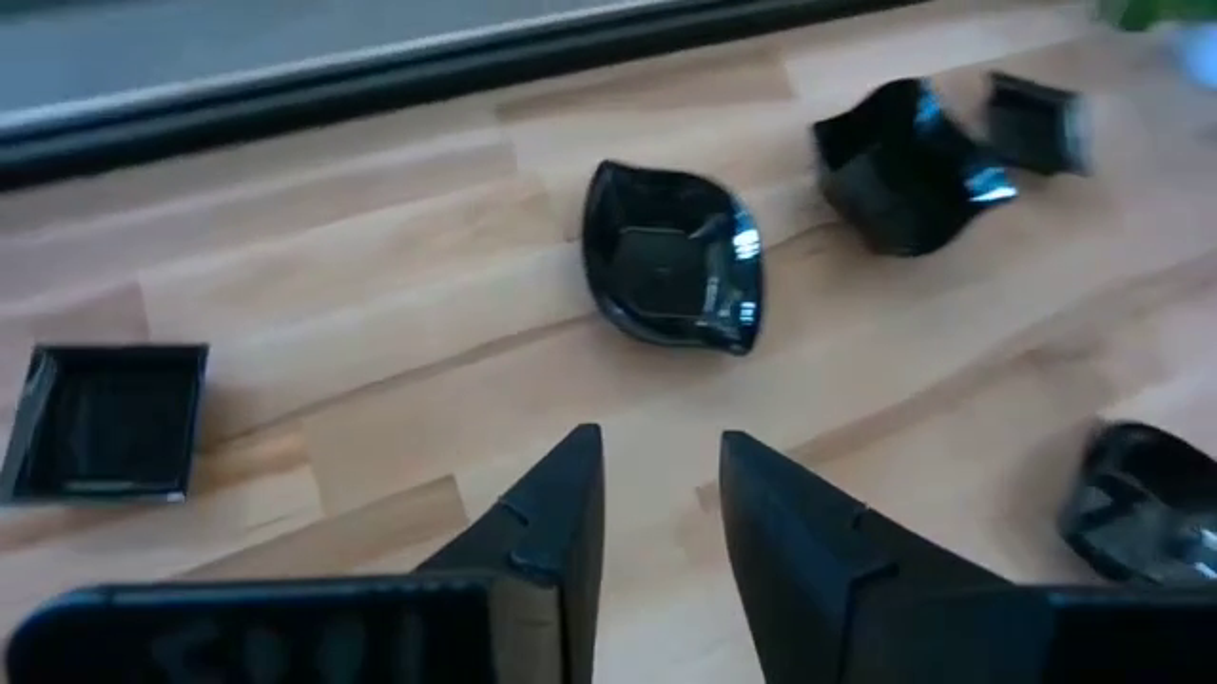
the wavy plate at (x=670, y=257) z-depth: 29 centimetres.
the square plate at (x=105, y=422) z-depth: 24 centimetres.
width (the wavy plate at (x=670, y=257)): 8 centimetres.
